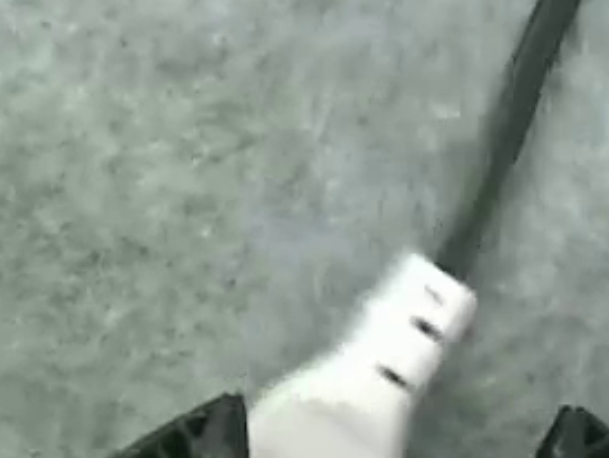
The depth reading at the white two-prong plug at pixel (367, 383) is 12.7 centimeters.
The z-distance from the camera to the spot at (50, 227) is 13.4 centimeters.
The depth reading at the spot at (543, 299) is 13.5 centimeters.
